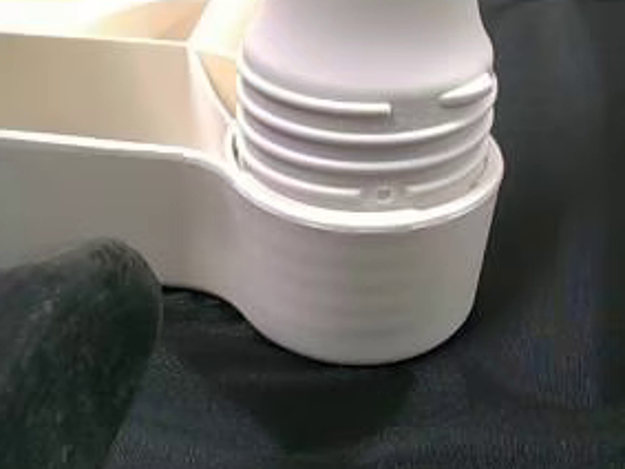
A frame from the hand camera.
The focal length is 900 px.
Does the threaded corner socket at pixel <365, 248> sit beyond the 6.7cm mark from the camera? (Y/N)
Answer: Y
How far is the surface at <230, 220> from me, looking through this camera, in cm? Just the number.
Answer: 17
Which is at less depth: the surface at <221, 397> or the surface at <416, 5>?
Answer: surface at <416, 5>
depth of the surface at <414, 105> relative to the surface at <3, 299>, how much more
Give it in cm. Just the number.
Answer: 6
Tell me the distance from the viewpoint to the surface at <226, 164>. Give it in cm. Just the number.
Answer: 16
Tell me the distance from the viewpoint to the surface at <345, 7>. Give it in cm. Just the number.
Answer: 13
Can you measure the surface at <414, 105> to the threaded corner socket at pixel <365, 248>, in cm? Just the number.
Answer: 3
